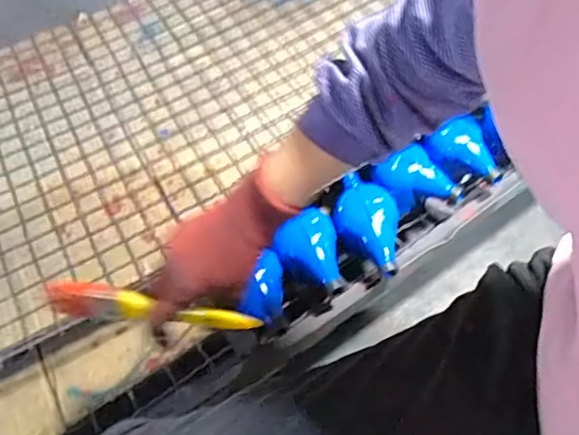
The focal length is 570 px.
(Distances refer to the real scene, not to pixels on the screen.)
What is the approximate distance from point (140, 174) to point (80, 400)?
30.9 cm

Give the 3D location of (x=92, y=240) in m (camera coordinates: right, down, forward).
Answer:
(-0.257, 0.030, 0.756)

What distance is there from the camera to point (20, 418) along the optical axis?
2.322 feet

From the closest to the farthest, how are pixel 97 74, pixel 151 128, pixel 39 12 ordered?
pixel 151 128 → pixel 97 74 → pixel 39 12

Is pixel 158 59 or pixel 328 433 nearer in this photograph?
pixel 328 433

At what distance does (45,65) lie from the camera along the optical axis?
3.224 feet

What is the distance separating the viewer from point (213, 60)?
0.961m

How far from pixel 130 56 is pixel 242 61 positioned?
0.200 metres

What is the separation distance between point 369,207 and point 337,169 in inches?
11.75

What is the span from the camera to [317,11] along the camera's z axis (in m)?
1.000

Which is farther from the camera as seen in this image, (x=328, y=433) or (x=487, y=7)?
(x=328, y=433)

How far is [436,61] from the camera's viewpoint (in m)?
0.384

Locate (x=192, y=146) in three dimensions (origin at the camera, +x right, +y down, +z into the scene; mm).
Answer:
(-143, -105, 842)

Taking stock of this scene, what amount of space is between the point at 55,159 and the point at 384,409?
2.286ft

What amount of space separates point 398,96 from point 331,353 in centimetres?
49.4

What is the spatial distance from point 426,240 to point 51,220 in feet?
1.680

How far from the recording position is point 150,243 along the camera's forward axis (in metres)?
0.743

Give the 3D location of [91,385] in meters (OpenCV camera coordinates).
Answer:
(-0.249, 0.211, 0.727)

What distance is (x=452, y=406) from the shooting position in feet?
1.035

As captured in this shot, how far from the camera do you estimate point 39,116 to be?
0.912 metres

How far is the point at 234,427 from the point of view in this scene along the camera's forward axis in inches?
12.30

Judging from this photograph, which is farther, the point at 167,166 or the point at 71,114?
the point at 71,114

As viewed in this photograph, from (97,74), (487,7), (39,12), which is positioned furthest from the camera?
(39,12)
